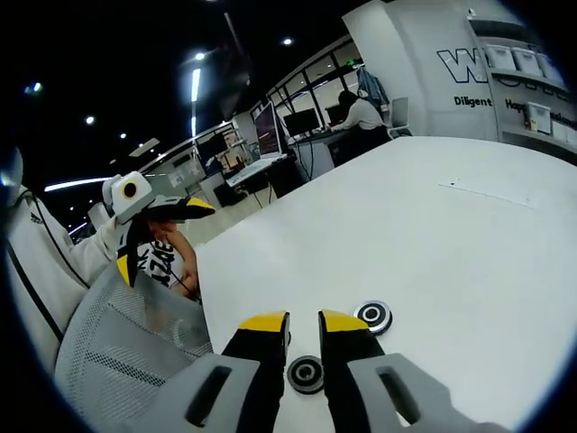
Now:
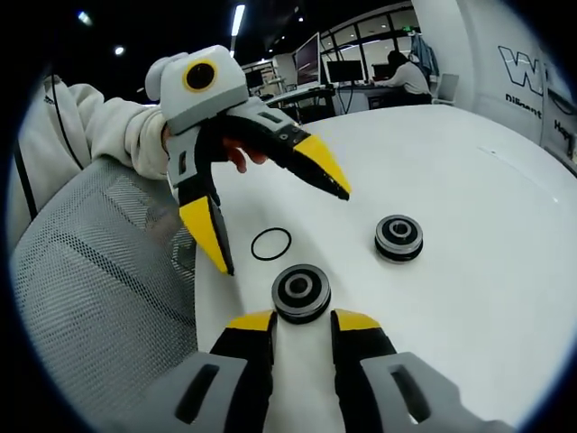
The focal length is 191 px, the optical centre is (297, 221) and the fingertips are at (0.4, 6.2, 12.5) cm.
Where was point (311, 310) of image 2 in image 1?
[314, 387]
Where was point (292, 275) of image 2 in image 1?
[298, 365]
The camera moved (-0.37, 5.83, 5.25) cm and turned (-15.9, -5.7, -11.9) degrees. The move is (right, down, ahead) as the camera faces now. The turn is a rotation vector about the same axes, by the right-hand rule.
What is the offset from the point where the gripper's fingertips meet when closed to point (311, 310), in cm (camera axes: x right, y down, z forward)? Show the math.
Same point in image 1: (314, 387)
Lens distortion: too large to triangulate
Estimated depth ≈ 11.2 cm
Right of the camera ≈ 0.9 cm
Down from the camera ≈ 5.7 cm
From the fingertips = (right, down, depth) − fingertips = (0.9, 5.7, 11.2) − (0.4, 6.2, 12.5) = (0.5, -0.5, -1.3) cm
Between the fingers? yes
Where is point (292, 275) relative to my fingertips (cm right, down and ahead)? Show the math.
Same point in image 1: (298, 365)
Lens distortion: too large to triangulate
Estimated depth ≈ 13.4 cm
Right of the camera = (x − centre x) × depth / focal length = (292 − 297) × 13.4 / 191 = -0.4 cm
Down from the camera = (y − centre y) × depth / focal length = (275 − 221) × 13.4 / 191 = 3.8 cm
From the fingertips = (right, down, depth) − fingertips = (-0.4, 3.8, 13.4) − (0.4, 6.2, 12.5) = (-0.8, -2.4, 0.9) cm
Between the fingers? no
